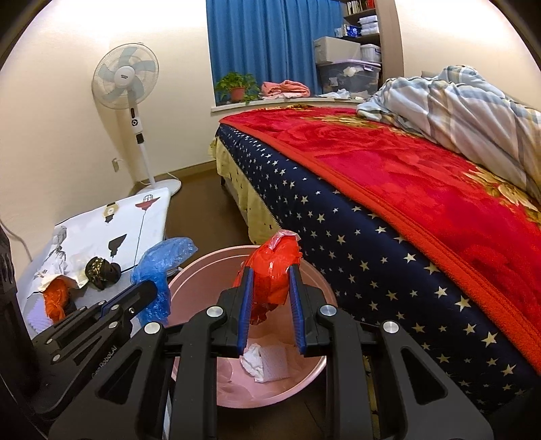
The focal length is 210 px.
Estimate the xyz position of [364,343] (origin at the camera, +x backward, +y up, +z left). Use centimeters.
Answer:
(-6.2, -4.5, -3.5)

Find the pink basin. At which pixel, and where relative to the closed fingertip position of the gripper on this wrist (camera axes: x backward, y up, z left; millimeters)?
[203,267], offset (-200, -39, 112)

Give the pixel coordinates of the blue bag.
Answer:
(159,267)

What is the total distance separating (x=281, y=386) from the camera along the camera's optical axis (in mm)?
360

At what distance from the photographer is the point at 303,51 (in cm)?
179.8

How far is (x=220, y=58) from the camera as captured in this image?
1.61 m

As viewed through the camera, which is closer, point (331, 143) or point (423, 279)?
point (423, 279)

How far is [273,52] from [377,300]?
248.6 centimetres

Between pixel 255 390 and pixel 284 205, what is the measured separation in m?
0.41

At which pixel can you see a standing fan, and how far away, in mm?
[127,78], 758 mm

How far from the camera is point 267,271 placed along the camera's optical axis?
12.3 centimetres

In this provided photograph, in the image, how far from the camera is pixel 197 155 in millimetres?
1527

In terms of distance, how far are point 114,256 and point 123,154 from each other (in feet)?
4.32

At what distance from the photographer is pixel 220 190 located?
1.35 m

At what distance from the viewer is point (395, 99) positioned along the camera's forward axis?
1.778 ft

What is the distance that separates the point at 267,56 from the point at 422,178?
2359 millimetres

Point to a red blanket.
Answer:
(423, 176)

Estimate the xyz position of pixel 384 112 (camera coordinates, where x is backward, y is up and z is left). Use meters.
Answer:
(-0.618, 0.415, -0.431)

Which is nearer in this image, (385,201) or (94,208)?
(385,201)

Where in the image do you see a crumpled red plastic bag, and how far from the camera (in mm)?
[274,271], 123 mm

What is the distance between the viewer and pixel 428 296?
0.12 m

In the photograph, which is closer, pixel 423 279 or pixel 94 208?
pixel 423 279
